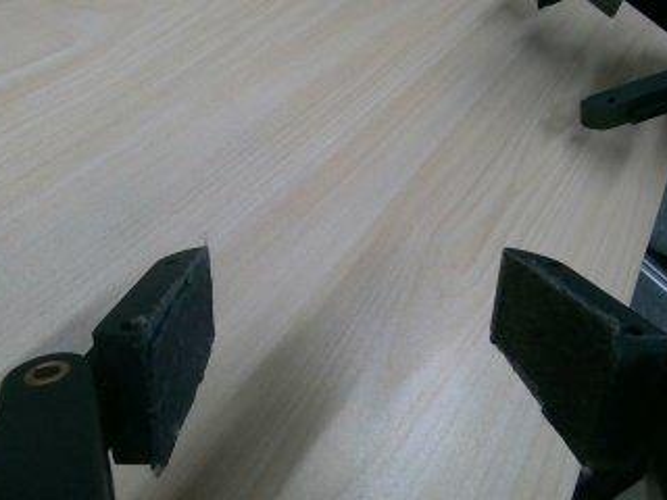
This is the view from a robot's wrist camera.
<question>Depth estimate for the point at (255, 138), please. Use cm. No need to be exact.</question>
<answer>I'd say 17 cm.</answer>
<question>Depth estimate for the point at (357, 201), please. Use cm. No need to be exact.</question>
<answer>I'd say 17 cm.</answer>
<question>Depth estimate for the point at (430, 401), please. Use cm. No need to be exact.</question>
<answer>I'd say 15 cm.</answer>
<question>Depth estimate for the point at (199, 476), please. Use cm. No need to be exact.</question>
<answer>I'd say 11 cm.</answer>
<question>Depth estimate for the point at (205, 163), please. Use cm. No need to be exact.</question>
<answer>I'd say 16 cm.</answer>
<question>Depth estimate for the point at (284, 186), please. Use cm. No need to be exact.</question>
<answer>I'd say 16 cm.</answer>
